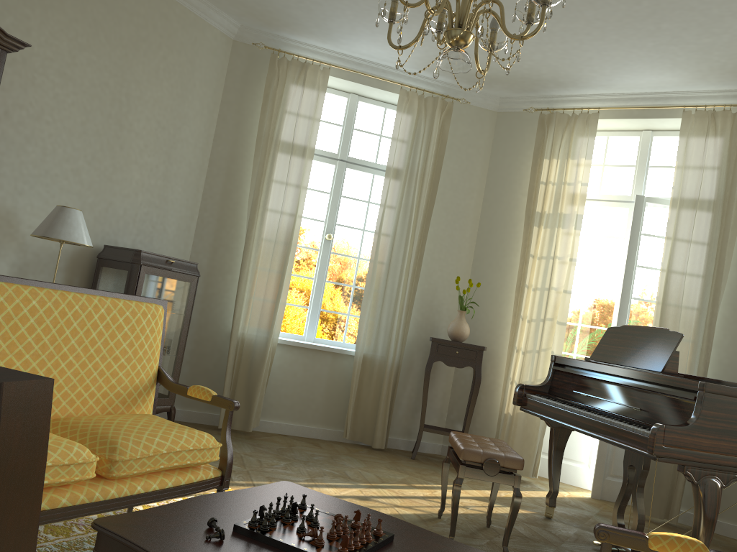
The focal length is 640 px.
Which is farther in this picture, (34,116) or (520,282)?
(520,282)

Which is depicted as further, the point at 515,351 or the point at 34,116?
the point at 515,351

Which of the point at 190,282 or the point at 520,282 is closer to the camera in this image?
the point at 190,282

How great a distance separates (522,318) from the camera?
585cm

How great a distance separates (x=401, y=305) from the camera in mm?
6021

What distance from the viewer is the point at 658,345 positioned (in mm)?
3823

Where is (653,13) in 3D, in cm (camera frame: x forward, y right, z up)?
(441, 197, 182)

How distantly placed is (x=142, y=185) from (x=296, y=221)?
4.34 ft

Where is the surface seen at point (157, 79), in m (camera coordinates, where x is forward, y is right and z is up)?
(5.22, -1.72, 1.61)

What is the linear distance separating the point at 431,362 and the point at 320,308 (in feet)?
4.07

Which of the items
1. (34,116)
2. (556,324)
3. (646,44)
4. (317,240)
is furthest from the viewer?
(317,240)

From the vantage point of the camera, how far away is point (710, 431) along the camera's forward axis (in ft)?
10.6

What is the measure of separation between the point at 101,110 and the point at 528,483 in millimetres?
4688

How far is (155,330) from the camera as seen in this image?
3.08 metres

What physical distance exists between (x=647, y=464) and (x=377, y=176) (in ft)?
12.3

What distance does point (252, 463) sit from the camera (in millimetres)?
4637

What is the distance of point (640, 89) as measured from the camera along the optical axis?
565 cm

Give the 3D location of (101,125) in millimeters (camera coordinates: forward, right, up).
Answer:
(4831, -2018, 1141)

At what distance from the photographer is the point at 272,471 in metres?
4.50

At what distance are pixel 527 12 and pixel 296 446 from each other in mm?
4099

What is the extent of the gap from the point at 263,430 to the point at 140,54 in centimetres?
337

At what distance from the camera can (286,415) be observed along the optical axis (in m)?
5.90

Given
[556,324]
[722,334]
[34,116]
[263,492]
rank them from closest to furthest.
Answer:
[263,492] < [34,116] < [722,334] < [556,324]
